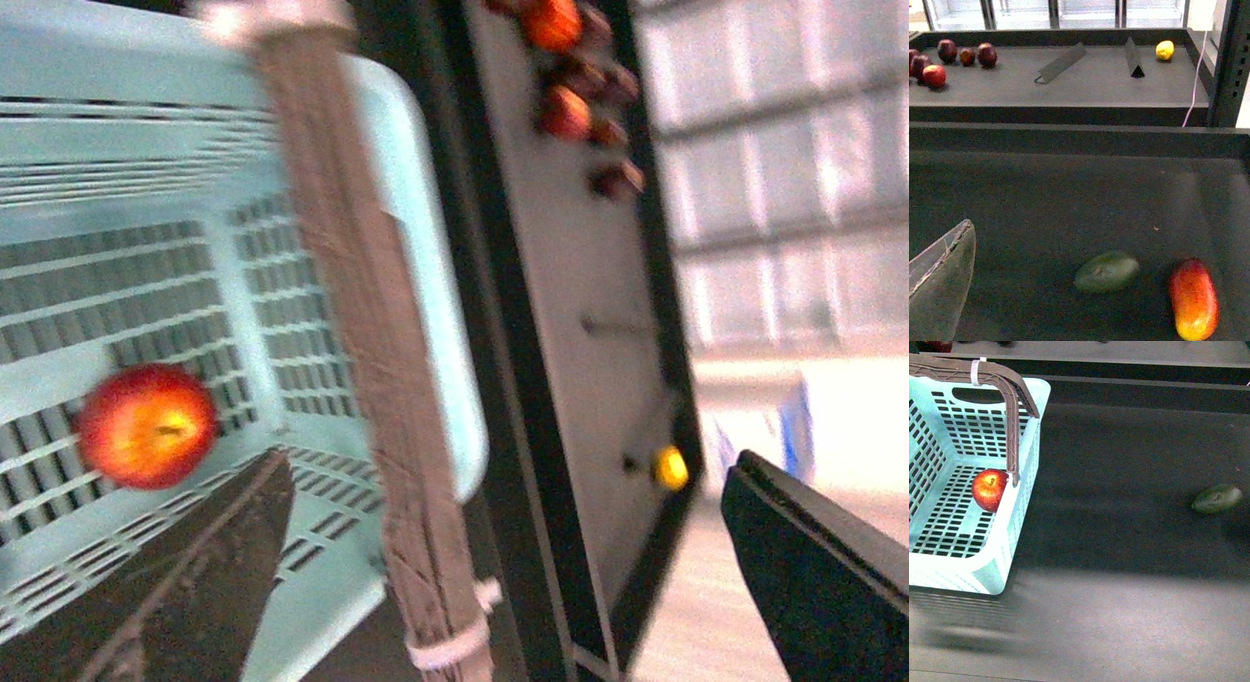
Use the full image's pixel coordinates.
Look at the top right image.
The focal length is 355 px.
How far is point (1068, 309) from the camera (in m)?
0.505
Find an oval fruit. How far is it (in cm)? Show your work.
Position in the image: (1194, 299)
Edges: (1186, 260), (1201, 340)
Span in the image = √((1201 - 1186)² + (340 - 260)²) = 81 px
Physical span ≈ 10.6 cm
Distance from the camera = focal length × physical span / span in the image = 355 × 10.6 / 81 = 46.5 cm
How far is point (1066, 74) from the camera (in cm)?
125.2
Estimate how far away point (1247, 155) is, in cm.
77.0
